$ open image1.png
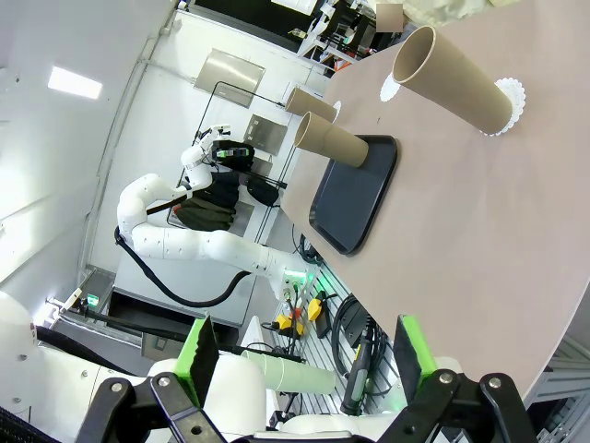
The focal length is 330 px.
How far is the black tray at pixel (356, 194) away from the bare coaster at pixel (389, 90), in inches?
10.6
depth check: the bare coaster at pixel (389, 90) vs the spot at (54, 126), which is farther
spot at (54, 126)
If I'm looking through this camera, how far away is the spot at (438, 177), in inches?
19.4
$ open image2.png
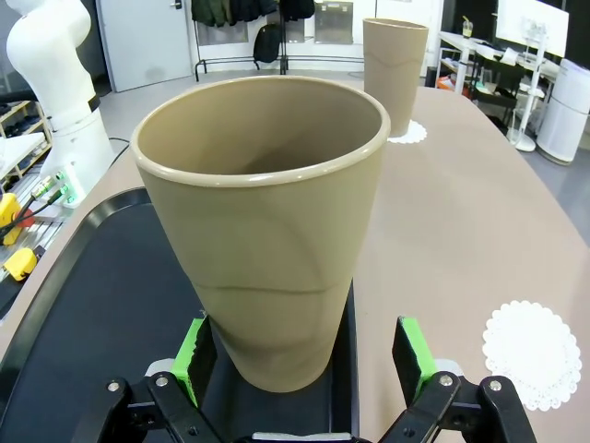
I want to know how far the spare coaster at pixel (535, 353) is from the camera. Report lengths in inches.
7.7
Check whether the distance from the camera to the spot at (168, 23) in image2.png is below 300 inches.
yes
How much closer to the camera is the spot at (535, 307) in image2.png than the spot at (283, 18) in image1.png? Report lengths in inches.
151.3
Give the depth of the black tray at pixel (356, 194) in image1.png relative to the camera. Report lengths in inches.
29.2
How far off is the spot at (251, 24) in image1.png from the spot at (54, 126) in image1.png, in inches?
118.7
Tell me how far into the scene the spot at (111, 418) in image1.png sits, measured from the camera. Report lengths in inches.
3.0
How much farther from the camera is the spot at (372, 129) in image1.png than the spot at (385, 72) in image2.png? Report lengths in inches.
15.4
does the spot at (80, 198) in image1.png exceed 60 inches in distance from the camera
yes
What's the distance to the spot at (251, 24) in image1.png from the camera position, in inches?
158.2
